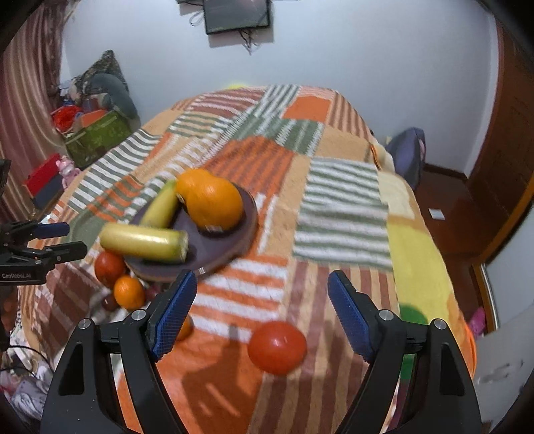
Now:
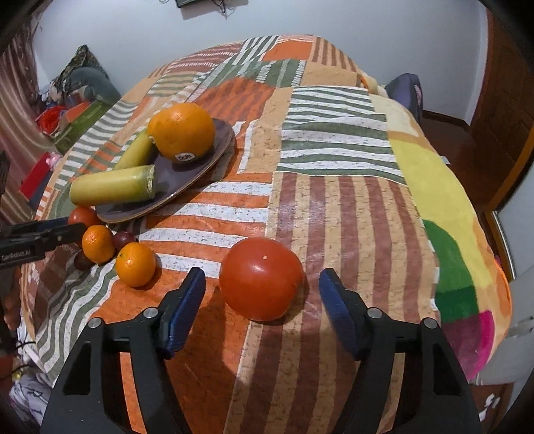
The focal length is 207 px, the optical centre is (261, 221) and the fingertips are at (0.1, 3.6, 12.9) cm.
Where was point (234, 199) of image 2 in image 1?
[256, 278]
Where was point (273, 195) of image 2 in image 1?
[287, 279]
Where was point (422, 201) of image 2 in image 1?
[404, 286]
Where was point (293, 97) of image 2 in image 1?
[310, 173]
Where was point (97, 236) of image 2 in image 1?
[131, 290]
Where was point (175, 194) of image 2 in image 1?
[208, 269]
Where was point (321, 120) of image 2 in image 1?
[332, 205]
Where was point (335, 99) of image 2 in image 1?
[347, 180]
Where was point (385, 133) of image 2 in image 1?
[385, 222]
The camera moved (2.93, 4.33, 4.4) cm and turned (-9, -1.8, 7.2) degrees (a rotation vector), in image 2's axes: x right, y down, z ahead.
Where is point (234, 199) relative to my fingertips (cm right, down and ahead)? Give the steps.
Match in image 1: (256, 278)
Lens distortion: small
Corrected for the turn = (256, 278) rotated by (9, 1.8, -7.2) degrees = (268, 244)
Parallax in y = 244 - 199 = 45 px
Pixels from centre = 244 - 221 = 23 px
Depth = (focal length * move down - pixels from centre * move ahead) / parallax = (207 * 4.33 - 23 * 4.4) / 45 = (896.31 - 101.2) / 45 = 795.11 / 45 = 17.7 cm
Right of the camera = (x - centre x) * depth / focal length = (234 - 261) * 17.7 / 207 = -2.3 cm
Down from the camera = (y - centre y) * depth / focal length = (199 - 221) * 17.7 / 207 = -1.9 cm
Offset = (right, down, depth) - fingertips = (-2.3, -1.9, 17.7) - (0.1, 3.6, 12.9) = (-2.4, -5.5, 4.8) cm
Between the fingers? no
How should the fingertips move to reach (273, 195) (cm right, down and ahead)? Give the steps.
Match in image 1: (287, 279)
Lens distortion: too large to triangulate
Depth ≈ 16.2 cm
Right of the camera = (x - centre x) * depth / focal length = (273 - 261) * 16.2 / 207 = 0.9 cm
Down from the camera = (y - centre y) * depth / focal length = (195 - 221) * 16.2 / 207 = -2.0 cm
Offset = (right, down, depth) - fingertips = (0.9, -2.0, 16.2) - (0.1, 3.6, 12.9) = (0.8, -5.6, 3.3) cm
Between the fingers? no
